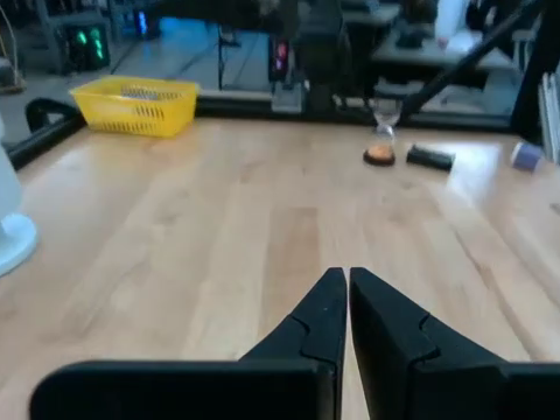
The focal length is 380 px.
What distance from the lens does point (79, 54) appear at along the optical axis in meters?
3.688

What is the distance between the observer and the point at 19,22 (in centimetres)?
347.2

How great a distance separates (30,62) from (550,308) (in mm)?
4323

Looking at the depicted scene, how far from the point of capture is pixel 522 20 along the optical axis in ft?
1.831

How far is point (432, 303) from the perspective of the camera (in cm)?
28.6

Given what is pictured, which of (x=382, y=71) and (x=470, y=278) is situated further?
(x=382, y=71)

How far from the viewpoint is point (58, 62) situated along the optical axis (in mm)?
3599

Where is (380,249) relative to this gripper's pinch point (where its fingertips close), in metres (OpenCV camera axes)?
(0.076, 0.016, 0.238)

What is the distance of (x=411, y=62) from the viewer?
92.1 cm

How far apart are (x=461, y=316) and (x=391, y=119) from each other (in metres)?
0.295

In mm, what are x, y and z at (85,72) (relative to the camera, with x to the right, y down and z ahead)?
(-1776, -1259, 3611)

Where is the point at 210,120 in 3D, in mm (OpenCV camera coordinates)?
(-114, -148, 641)

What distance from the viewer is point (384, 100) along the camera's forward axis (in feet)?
1.560

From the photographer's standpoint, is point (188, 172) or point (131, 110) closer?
point (188, 172)

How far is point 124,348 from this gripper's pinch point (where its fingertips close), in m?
0.196

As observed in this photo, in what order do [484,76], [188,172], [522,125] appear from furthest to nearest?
[484,76] > [522,125] > [188,172]

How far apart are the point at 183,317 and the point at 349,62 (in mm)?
507

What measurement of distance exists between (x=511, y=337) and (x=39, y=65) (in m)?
4.296

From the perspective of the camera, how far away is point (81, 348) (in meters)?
0.249

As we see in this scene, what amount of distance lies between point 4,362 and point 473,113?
2.433 ft

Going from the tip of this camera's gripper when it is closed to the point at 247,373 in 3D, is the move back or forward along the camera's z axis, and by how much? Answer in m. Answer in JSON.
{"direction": "back", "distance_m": 0.073}

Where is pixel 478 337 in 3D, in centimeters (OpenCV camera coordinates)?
(14.2, 9.1, 25.8)

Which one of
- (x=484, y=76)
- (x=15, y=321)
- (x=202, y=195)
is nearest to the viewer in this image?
(x=15, y=321)

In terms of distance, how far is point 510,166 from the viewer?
523 millimetres

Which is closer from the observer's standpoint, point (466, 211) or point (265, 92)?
point (466, 211)

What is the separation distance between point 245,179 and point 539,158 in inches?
16.18

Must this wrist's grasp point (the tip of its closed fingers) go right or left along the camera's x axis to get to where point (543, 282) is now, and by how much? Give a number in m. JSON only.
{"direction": "right", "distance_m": 0.210}
